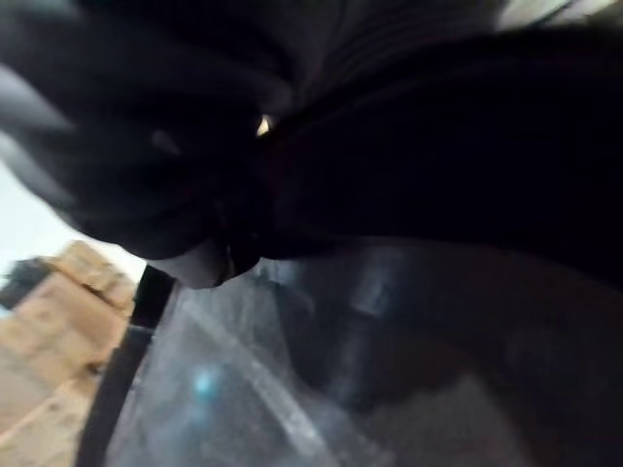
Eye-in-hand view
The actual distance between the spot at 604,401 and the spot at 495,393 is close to 2 centimetres.
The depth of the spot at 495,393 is 8 centimetres.
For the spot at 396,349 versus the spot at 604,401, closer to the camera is the spot at 604,401.
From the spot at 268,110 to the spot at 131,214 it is 4 centimetres.
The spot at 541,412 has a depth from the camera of 7 centimetres.
